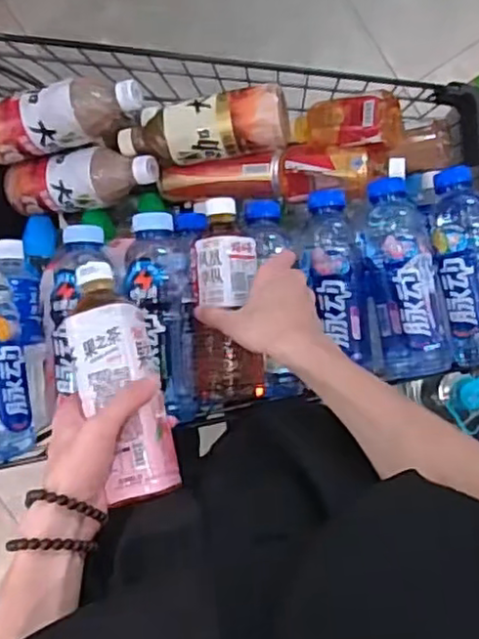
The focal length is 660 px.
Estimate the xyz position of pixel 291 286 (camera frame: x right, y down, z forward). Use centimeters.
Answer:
(4.6, -2.9, 58.4)

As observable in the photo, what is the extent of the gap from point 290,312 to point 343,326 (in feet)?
0.533

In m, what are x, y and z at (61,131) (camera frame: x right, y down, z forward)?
(-0.192, -0.203, 0.714)

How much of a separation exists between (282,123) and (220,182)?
0.101m

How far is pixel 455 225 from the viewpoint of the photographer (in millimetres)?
700

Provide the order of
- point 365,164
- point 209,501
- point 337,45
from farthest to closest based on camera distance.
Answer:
point 337,45
point 365,164
point 209,501

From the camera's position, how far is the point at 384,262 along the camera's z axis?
2.278ft

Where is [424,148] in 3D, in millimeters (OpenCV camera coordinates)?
(223, -207, 789)

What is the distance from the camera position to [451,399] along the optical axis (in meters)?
1.198

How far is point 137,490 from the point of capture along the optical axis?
1.720 feet

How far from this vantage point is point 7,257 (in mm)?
721

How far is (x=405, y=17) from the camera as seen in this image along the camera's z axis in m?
1.555

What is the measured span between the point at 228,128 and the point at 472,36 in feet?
3.753

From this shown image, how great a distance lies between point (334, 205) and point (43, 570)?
1.523ft

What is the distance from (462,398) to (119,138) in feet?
2.570

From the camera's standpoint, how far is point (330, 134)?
0.753m

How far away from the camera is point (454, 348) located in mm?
717

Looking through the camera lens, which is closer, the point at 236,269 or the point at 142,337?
the point at 142,337

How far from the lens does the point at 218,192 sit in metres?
0.773

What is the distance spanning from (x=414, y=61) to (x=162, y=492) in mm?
1384

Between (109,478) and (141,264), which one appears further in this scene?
(141,264)

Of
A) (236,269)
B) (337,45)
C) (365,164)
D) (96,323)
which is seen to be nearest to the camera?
(96,323)

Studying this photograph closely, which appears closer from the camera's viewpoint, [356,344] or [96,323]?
[96,323]
